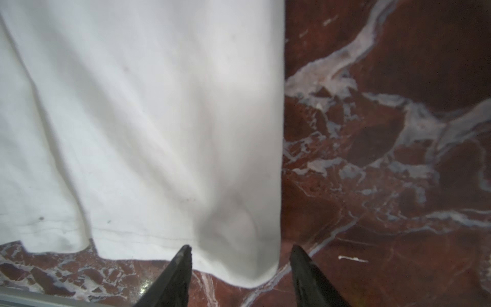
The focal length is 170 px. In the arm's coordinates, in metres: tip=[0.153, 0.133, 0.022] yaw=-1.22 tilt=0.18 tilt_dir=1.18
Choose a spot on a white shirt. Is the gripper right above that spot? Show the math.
White shirt: pixel (133, 106)
Going straight down, the gripper lands at: (240, 234)
Error right in the image ≈ -0.053 m
Error up in the image ≈ 0.071 m
Image right, in the arm's axes = (cos(yaw), sin(yaw)) = (cos(-1.22), sin(-1.22)) = (0.344, -0.939)
Image up, in the arm's axes = (-sin(yaw), cos(yaw)) = (0.939, 0.344)
Move = error right × image right + error up × image up = -0.053 × (0.344, -0.939) + 0.071 × (0.939, 0.344) = (0.048, 0.074) m
Goal = tip + move = (0.153, 0.133) + (0.048, 0.074) = (0.201, 0.207) m
Distance to move = √(0.048² + 0.074²) = 0.088 m
Lined up (within 0.02 m)? 0.088 ≥ 0.02, so no
